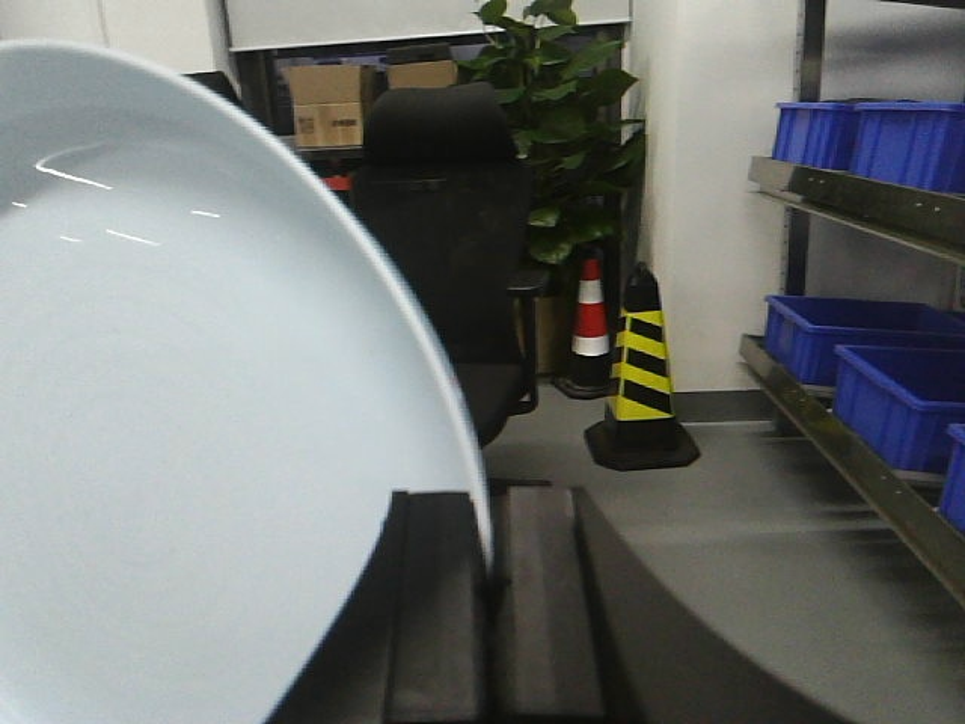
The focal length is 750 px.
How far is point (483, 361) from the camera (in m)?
1.963
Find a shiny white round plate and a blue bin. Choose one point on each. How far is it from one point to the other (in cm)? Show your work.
Shiny white round plate: at (226, 380), depth ≈ 15.6 cm
Blue bin: at (909, 144), depth ≈ 142.7 cm
Offset in the image plane ≈ 93.2 cm
Depth offset = 142.7 − 15.6 = 127.1 cm
Distance = √(offset in the image plane² + depth offset²) = √(93.2² + 127.1²) = 157.6 cm
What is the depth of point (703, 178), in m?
2.387
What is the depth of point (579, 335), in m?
2.950
